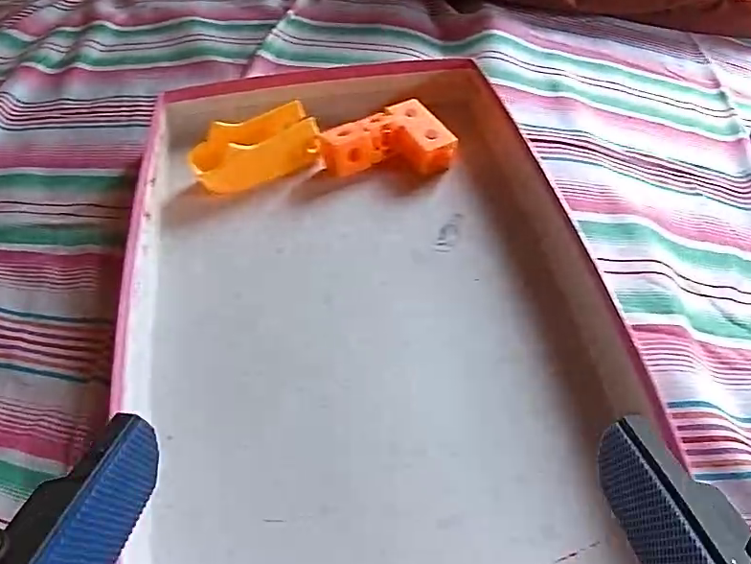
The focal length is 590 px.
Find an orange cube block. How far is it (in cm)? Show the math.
Pixel: (421, 138)
Edge pixels: (387, 107), (447, 165)
Span in pixels = √((447 - 387)² + (165 - 107)²) = 83 px
Physical span ≈ 4.4 cm
Depth = focal length × physical span / span in pixels = 590 × 4.4 / 83 = 31.3 cm
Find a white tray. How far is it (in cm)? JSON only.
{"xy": [378, 376], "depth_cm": 22.8}
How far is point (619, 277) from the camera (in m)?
0.260
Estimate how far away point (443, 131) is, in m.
0.299
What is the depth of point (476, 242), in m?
0.274
